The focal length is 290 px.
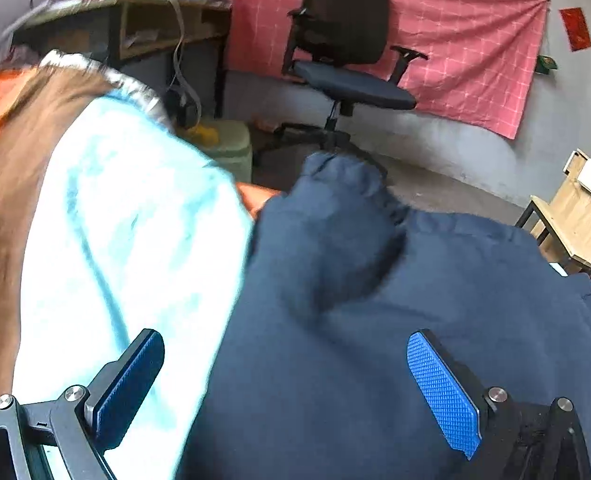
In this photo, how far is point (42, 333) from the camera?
132 mm

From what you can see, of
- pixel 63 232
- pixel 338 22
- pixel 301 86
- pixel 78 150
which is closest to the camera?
pixel 63 232

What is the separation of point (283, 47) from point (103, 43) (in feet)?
3.272

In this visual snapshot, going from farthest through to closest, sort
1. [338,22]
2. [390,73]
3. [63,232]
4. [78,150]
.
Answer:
[390,73] → [338,22] → [78,150] → [63,232]

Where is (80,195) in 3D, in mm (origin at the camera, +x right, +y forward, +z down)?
(-169, 180, -37)

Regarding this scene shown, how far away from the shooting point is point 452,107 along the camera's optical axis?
136.2cm

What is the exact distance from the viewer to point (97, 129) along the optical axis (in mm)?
214

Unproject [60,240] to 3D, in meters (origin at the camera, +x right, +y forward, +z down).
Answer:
(-0.171, 0.160, -0.001)

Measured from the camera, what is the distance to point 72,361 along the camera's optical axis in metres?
0.132

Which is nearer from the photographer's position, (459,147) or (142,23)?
(142,23)

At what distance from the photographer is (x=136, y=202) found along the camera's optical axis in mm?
200

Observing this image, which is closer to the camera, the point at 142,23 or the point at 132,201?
the point at 132,201

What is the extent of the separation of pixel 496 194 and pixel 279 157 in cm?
156.0

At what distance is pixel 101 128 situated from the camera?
21.8cm

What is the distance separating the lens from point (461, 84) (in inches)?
49.47

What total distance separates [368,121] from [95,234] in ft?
5.222

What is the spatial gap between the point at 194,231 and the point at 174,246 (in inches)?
0.81

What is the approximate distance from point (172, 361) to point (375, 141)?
1657 millimetres

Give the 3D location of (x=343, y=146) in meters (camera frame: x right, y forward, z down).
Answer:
(0.228, 1.290, -0.435)

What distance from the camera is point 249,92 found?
1415 millimetres

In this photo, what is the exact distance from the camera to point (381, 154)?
1.628 meters

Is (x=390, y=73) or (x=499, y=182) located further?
(x=499, y=182)

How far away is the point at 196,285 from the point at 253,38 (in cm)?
137.3
